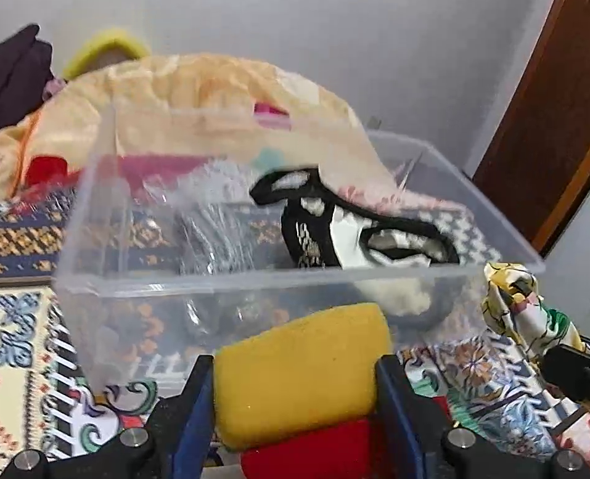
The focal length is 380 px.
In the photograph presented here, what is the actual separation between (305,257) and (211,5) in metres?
1.440

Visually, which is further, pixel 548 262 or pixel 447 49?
pixel 447 49

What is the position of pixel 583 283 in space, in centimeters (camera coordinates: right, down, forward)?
(104.8, 13.6, 108.0)

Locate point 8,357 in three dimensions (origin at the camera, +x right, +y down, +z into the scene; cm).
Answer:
(-15.1, 5.8, 15.0)

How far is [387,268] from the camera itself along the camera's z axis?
157mm

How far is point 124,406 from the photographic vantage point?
153 millimetres

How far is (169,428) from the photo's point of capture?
0.078 meters

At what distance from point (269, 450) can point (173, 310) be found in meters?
0.059

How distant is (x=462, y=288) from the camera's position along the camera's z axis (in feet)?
0.601

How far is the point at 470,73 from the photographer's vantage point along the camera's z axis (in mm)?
1865

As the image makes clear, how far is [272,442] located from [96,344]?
7.9 cm

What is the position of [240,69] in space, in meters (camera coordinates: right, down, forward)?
(-0.119, -0.371, 0.761)

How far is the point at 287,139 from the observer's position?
0.271 metres

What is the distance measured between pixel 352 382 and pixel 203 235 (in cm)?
17.3

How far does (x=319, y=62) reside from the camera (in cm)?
159.1

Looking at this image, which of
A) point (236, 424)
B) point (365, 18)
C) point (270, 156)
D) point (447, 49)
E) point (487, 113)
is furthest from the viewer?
point (487, 113)

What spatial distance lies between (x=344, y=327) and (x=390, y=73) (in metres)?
1.890

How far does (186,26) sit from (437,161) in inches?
54.24

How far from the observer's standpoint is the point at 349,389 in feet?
0.358

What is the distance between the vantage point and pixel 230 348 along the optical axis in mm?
113

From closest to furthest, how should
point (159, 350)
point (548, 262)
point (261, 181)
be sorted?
1. point (159, 350)
2. point (261, 181)
3. point (548, 262)

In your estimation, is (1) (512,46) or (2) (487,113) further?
(2) (487,113)
